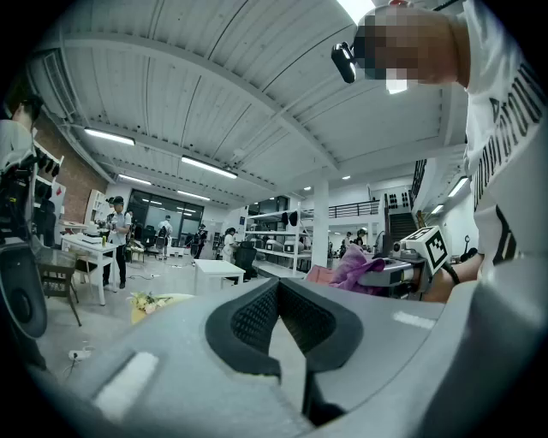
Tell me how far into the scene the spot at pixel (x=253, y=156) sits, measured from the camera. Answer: Approximately 261.5 centimeters.
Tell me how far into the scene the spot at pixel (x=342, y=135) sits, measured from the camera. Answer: Approximately 176.0 centimeters.
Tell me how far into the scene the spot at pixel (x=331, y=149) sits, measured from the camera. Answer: Approximately 213.2 centimeters.
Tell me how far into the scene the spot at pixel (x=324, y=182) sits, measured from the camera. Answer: Approximately 277.0 centimeters.
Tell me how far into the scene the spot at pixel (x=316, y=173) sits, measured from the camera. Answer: Approximately 289.7 centimeters.
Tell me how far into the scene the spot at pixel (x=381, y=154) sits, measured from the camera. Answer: Approximately 184.6 centimeters.
